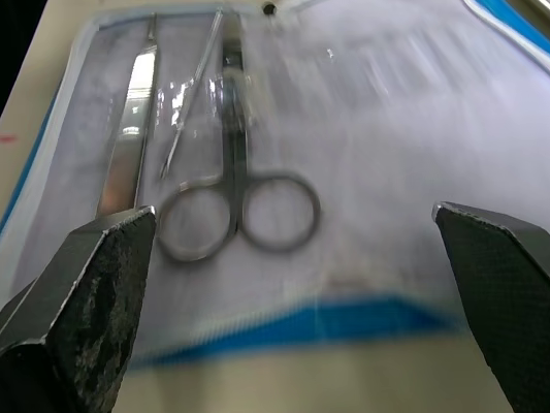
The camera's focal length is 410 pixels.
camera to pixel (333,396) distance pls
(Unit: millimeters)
87
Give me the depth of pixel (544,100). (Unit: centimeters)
12.5
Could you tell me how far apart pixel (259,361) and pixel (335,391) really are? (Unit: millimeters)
18
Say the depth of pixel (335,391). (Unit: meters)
0.087
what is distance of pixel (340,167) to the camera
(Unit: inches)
4.7
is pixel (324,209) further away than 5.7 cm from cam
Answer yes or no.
Yes.
